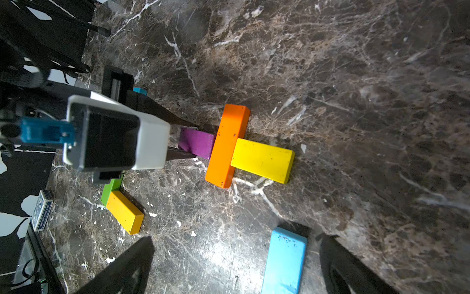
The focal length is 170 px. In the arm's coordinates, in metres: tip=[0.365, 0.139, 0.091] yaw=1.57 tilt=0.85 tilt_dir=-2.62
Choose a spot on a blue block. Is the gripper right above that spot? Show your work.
Blue block: at (284, 260)
Spot straight below the gripper: (273, 224)
Error right in the image ~ 0.013 m
Error up in the image ~ -0.023 m
Image right, in the arm's axes = (cos(yaw), sin(yaw)) = (cos(1.57), sin(1.57)) = (0.001, 1.000)
Image up, in the arm's axes = (-sin(yaw), cos(yaw)) = (-1.000, 0.001)
Move = error right * image right + error up * image up = 0.013 * (0.001, 1.000) + (-0.023) * (-1.000, 0.001) = (0.023, 0.013) m
New position = tip + move = (0.365, 0.139) + (0.023, 0.013) = (0.388, 0.152) m
Distance to move = sqrt(0.023**2 + 0.013**2) = 0.026 m
Lined up (within 0.02 m)? 0.026 >= 0.02, so no
